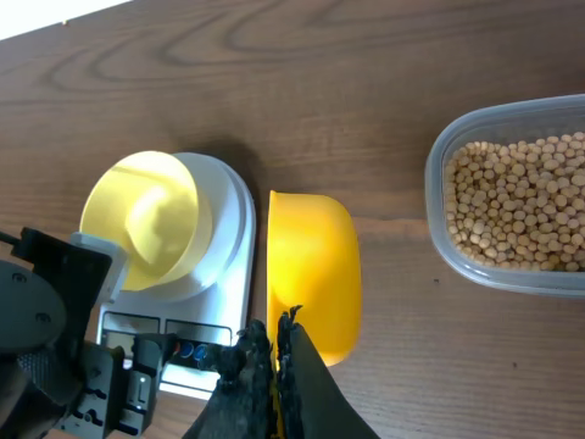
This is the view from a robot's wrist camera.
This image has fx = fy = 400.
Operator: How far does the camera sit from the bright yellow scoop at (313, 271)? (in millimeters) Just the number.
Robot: 111
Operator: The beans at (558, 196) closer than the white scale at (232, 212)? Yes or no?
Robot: Yes
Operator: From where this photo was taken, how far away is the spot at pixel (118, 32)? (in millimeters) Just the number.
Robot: 515
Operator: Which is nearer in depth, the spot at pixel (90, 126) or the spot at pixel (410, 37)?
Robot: spot at pixel (410, 37)
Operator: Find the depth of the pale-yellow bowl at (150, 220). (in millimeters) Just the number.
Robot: 363
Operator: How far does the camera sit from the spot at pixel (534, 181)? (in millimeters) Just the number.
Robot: 269
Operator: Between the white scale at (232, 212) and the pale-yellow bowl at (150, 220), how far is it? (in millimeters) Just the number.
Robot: 83
